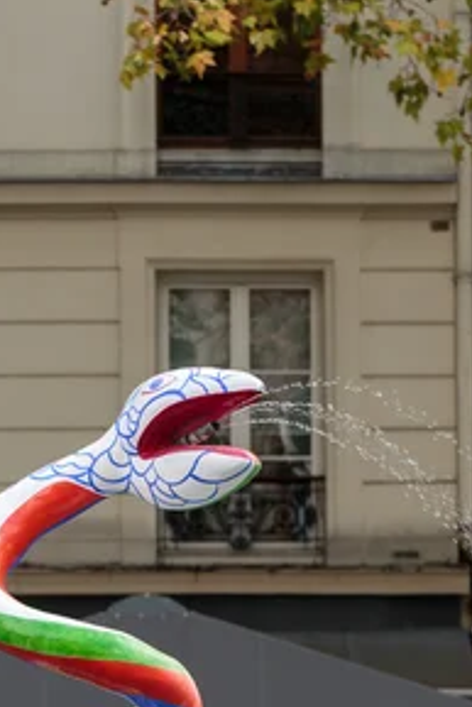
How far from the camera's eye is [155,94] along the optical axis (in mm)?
25569

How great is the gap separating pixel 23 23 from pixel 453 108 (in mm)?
3414

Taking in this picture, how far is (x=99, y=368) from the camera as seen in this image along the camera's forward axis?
998 inches

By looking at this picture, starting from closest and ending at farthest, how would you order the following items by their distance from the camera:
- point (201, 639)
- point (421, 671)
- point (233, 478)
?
point (233, 478) < point (201, 639) < point (421, 671)

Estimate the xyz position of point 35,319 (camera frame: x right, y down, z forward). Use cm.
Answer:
(-156, -27, 2543)

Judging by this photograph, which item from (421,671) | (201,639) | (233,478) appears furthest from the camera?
(421,671)

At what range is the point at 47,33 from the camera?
83.9 feet

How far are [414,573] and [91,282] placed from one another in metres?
3.38

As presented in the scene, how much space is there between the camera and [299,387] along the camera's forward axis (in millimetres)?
24671

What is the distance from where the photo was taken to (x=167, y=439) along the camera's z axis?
9.07 meters

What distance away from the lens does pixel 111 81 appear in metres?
25.5

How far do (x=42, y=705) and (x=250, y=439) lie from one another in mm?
9177

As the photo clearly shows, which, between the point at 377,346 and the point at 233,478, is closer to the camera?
the point at 233,478

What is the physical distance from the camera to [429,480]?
25.0m

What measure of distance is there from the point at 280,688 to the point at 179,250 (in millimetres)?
9534

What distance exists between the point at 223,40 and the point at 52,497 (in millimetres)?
9899

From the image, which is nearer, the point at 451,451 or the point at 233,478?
the point at 233,478

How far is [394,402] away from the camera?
25.2 m

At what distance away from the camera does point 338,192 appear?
83.1 ft

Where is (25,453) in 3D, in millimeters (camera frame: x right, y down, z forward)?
(-1630, 776, 25328)

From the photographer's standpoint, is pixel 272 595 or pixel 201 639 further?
pixel 272 595

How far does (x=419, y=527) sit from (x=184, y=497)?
16.2 metres

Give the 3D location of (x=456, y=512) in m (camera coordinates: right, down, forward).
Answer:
(1.67, 1.20, 24.81)
